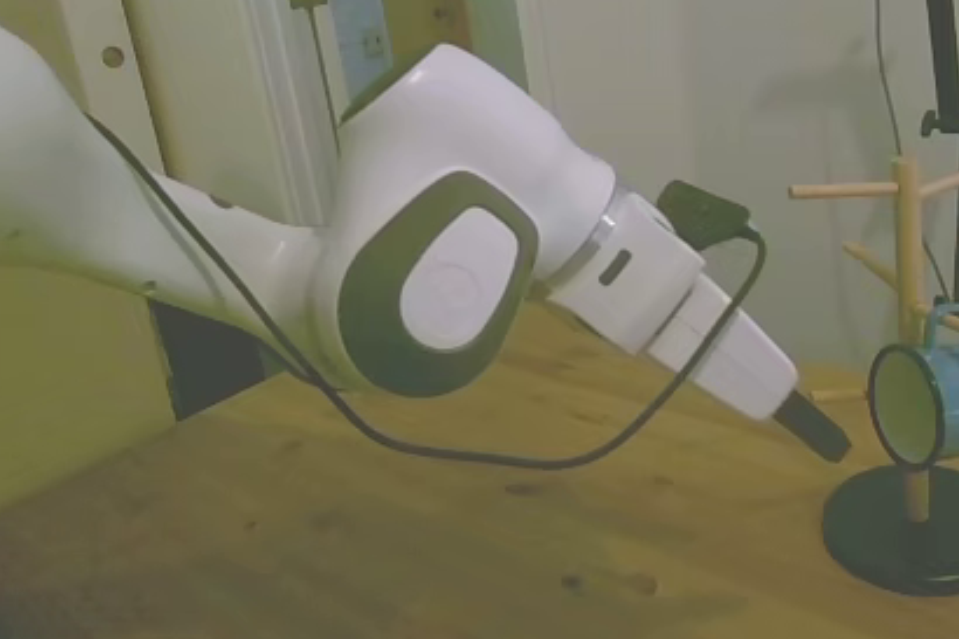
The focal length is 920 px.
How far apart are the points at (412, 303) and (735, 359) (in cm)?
16.4
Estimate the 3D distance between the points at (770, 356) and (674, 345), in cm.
5.1
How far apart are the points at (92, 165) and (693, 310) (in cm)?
29.6
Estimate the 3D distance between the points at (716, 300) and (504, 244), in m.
0.111
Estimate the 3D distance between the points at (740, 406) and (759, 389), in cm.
1.3
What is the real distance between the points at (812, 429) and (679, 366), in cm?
13.0
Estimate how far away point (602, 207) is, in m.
0.500
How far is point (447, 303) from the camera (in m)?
0.425
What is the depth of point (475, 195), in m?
0.441
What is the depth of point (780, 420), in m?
0.528
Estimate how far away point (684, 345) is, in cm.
46.2
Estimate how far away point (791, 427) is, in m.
0.534
